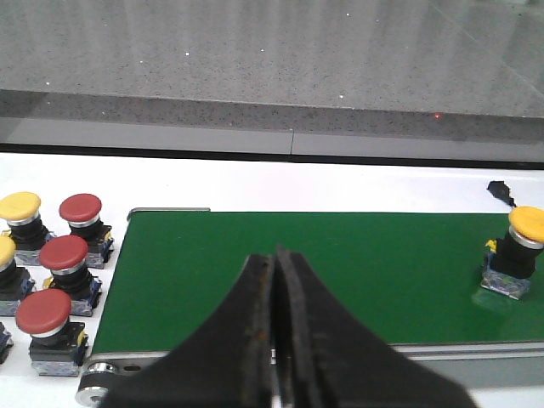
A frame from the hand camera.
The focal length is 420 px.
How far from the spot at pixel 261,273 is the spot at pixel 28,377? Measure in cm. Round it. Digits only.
34
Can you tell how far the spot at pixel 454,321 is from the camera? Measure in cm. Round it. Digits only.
34
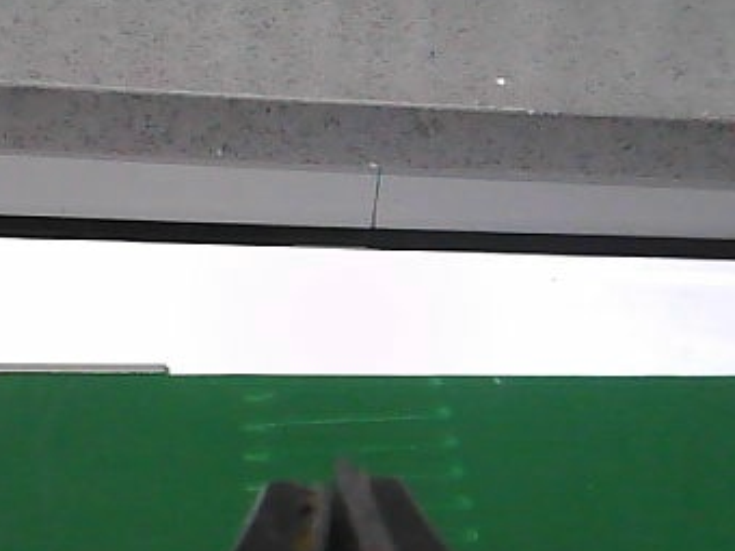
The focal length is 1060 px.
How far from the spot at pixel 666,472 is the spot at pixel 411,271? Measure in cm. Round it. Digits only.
24
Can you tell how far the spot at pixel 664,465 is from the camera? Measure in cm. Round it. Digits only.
40
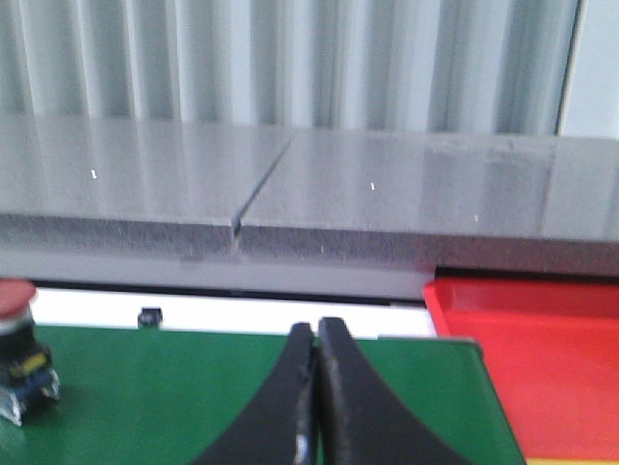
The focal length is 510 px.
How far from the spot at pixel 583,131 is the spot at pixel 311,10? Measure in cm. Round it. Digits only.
60
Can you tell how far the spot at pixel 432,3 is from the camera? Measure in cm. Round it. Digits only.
99
